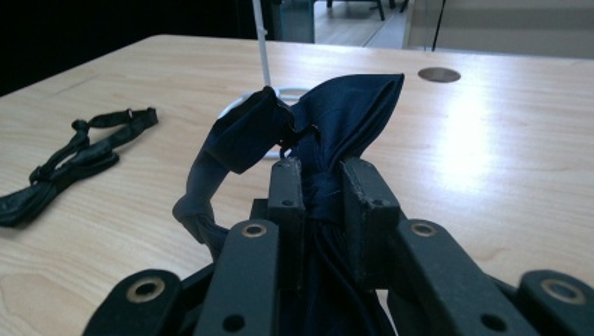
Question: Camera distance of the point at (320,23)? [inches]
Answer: 119.7 inches or so.

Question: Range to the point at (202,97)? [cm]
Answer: The camera is 37.3 centimetres from the point at (202,97).

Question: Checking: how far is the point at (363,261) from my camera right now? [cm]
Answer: Roughly 7.7 centimetres from the viewpoint.

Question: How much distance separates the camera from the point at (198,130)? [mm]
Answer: The depth is 310 millimetres.

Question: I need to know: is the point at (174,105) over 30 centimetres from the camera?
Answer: yes

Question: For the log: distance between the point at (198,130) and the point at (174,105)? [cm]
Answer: ~7.6 centimetres

